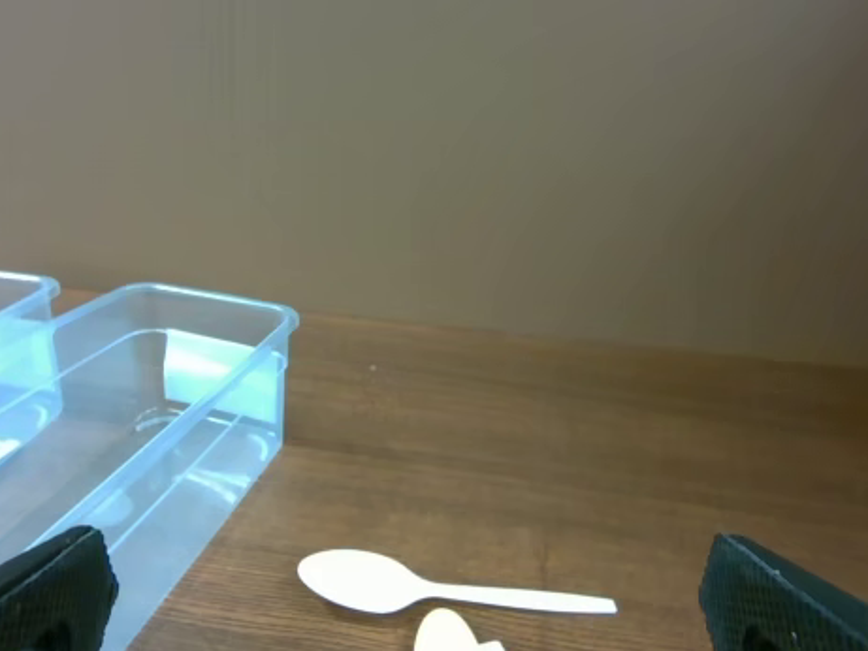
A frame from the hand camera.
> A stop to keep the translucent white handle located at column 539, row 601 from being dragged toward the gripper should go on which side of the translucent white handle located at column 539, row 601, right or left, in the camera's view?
Left
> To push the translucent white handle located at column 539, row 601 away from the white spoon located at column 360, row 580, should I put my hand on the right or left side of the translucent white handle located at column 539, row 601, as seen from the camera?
Left
